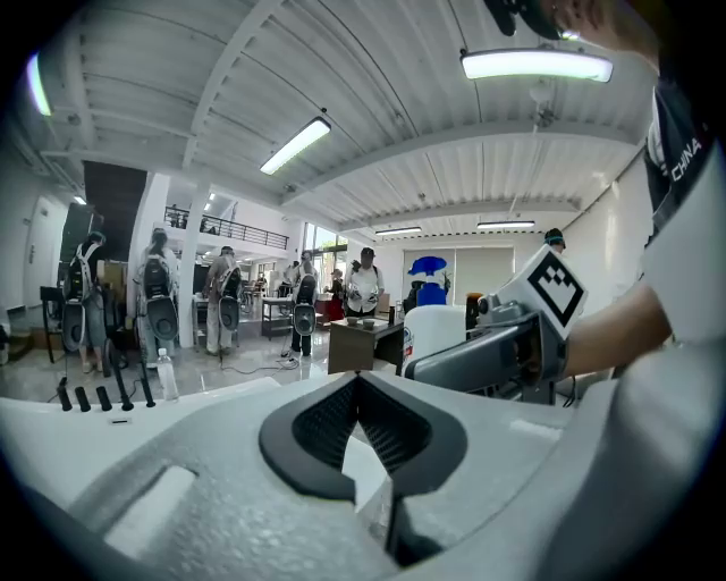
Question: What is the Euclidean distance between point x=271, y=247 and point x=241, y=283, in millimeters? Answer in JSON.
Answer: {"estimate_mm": 4358}

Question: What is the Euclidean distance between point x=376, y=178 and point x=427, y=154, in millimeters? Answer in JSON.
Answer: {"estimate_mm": 914}

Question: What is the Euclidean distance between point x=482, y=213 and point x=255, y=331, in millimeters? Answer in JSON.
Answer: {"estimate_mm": 4932}

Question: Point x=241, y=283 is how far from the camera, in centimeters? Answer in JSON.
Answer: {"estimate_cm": 207.0}

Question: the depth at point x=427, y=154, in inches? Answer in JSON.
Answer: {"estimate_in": 71.8}

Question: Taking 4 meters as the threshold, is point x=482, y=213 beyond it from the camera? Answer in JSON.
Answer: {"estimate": false}

